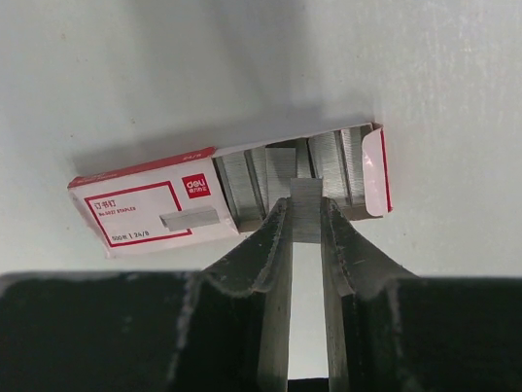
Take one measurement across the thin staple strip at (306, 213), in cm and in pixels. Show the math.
Physical span ~ 2.5 cm
Endpoints: (306, 178), (306, 242)
Span in pixels = 242 - 178 = 64 px
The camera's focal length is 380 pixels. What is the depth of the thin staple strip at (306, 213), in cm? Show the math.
Depth = focal length * physical span / span in pixels = 380 * 2.5 / 64 = 14.8 cm
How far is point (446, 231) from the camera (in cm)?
17.1
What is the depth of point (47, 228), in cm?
18.5
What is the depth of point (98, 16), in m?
0.144
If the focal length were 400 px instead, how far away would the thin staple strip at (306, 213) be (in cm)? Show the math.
Depth = focal length * physical span / span in pixels = 400 * 2.5 / 64 = 15.6 cm
